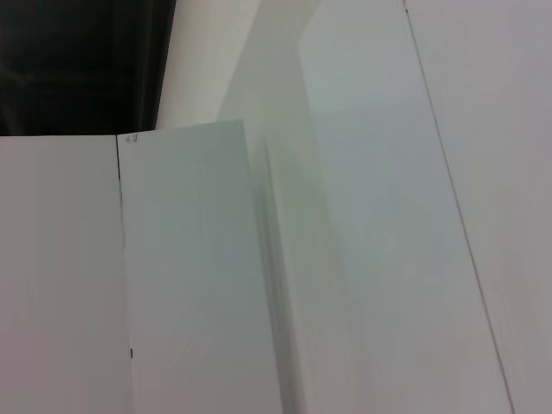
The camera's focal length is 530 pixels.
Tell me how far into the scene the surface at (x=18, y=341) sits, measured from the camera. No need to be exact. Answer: around 1.4 meters
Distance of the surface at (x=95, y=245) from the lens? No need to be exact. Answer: around 1.5 meters
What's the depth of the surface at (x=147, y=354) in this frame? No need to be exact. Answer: around 1.4 meters
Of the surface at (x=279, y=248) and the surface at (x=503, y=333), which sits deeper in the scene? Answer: the surface at (x=279, y=248)
